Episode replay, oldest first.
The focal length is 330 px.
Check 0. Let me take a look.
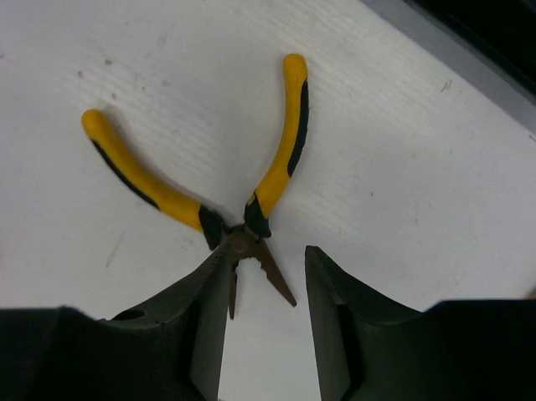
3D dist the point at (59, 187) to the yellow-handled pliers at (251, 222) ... 0.108 m
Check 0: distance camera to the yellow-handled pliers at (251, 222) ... 0.182 m
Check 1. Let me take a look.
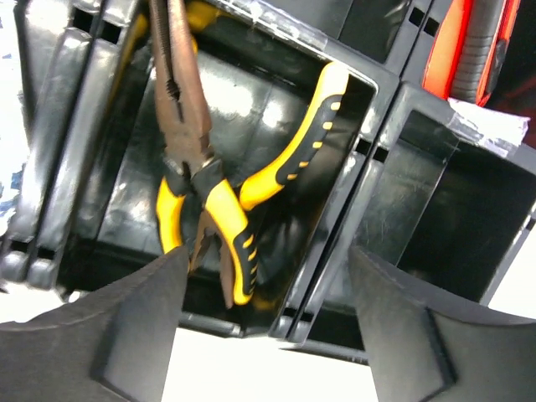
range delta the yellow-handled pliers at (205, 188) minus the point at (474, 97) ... -0.056 m
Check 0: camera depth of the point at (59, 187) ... 0.182 m
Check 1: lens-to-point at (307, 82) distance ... 0.186 m
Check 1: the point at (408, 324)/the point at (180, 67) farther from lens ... The point at (180, 67)
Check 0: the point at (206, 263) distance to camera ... 0.116 m
